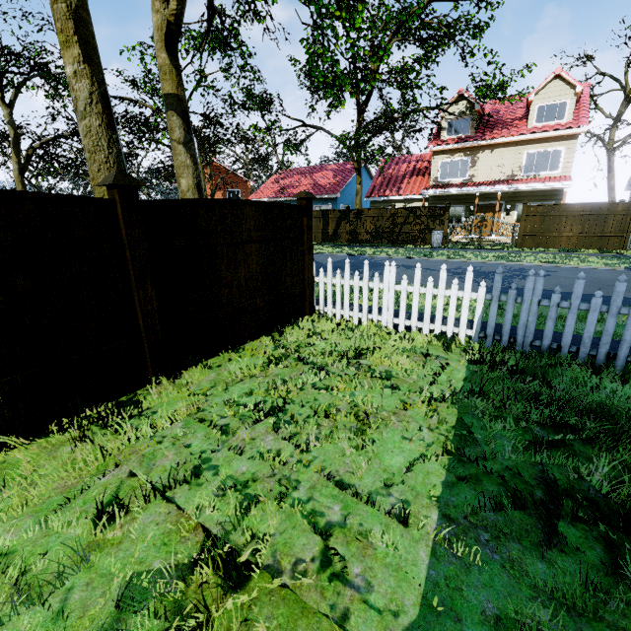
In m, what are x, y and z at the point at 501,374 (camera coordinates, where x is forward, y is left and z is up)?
(3.87, -2.28, -0.72)

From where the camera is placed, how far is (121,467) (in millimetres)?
2434

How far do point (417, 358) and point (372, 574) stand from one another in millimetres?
3021

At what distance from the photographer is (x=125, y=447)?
2.64 metres

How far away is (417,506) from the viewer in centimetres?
207

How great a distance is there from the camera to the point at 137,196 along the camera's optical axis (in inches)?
124

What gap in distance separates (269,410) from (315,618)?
5.74 feet

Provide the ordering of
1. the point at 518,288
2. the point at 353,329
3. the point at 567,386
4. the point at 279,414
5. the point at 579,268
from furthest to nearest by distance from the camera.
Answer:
the point at 579,268
the point at 518,288
the point at 353,329
the point at 567,386
the point at 279,414

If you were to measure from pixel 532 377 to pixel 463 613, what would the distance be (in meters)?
2.89

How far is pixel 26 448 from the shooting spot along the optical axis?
8.68 ft

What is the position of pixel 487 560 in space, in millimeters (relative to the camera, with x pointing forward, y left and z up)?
(1735, -946, -1348)

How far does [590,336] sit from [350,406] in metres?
3.32

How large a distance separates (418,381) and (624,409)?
73.6 inches

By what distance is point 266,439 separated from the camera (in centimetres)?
272

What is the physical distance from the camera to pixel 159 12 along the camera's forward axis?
32.5ft

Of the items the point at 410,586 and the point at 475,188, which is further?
the point at 475,188

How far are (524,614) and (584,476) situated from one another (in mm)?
1315

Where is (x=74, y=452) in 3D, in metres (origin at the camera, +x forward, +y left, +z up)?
(2.61, 1.99, -1.13)

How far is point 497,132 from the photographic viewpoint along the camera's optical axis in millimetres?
19750

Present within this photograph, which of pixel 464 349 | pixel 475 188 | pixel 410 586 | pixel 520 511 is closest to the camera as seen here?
pixel 410 586

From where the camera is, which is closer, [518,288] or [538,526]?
[538,526]

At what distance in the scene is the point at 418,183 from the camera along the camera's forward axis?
24.1m
